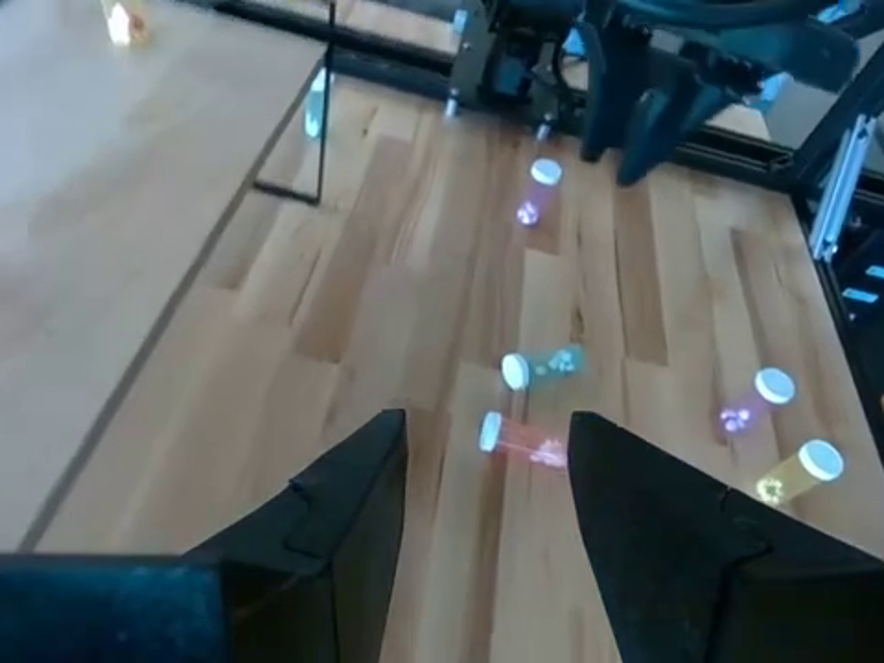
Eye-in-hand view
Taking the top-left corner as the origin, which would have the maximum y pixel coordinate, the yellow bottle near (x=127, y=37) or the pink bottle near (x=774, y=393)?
The pink bottle
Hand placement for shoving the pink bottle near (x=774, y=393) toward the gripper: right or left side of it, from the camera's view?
Right
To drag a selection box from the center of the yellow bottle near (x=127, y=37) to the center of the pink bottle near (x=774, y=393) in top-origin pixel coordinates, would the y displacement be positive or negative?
Positive
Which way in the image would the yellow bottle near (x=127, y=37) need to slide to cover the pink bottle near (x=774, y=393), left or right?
Right
